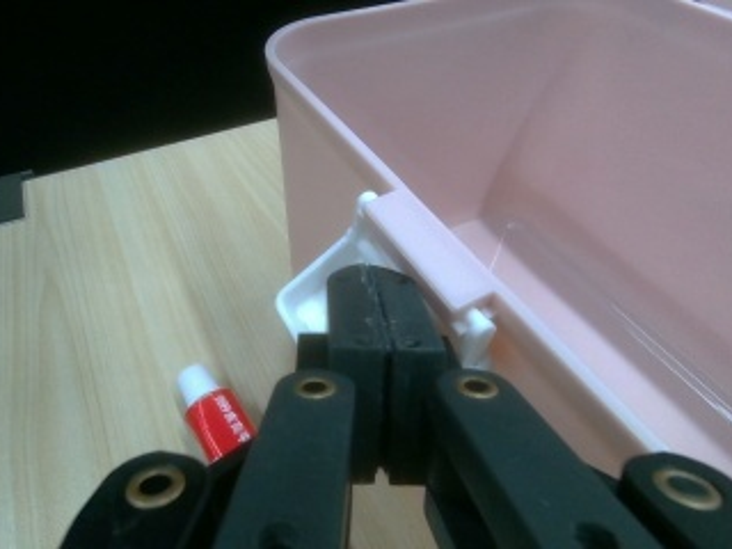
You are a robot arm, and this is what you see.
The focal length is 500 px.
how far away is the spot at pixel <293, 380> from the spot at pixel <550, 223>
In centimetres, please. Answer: roughly 24.0 cm
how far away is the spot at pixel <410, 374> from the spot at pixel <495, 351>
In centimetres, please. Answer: roughly 1.5 cm
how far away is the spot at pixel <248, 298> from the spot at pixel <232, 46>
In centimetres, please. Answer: roughly 37.0 cm
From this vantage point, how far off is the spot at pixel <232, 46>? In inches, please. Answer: roughly 20.0 in
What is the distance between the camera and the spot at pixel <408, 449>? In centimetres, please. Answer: roughly 7.6 cm
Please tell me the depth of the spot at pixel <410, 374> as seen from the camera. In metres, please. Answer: roughly 0.073 m
